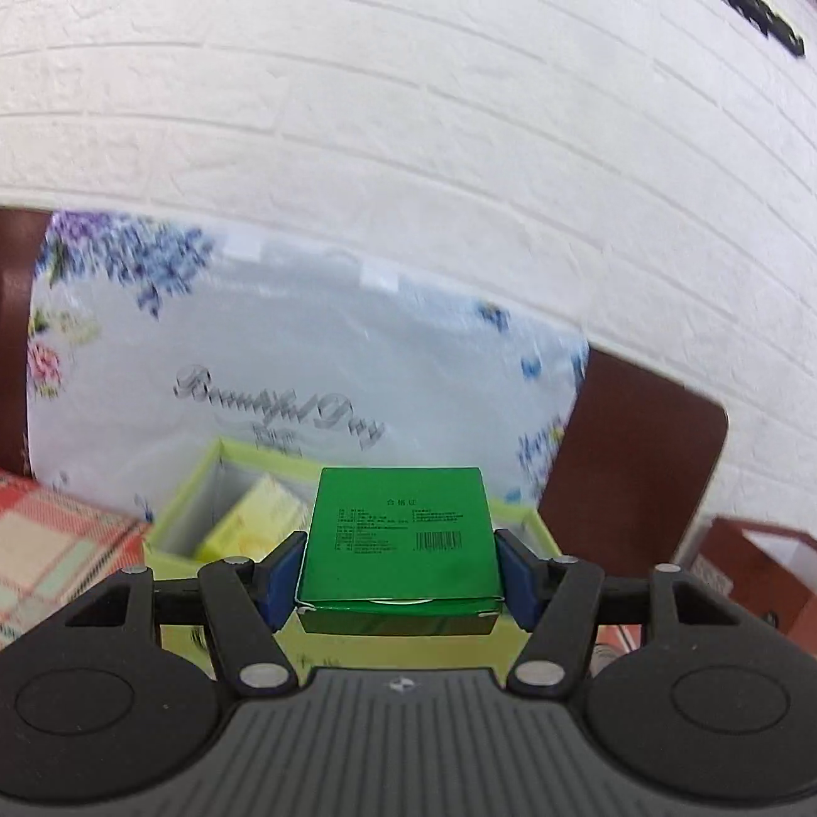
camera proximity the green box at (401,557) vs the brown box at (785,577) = green box
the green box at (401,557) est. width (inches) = 2
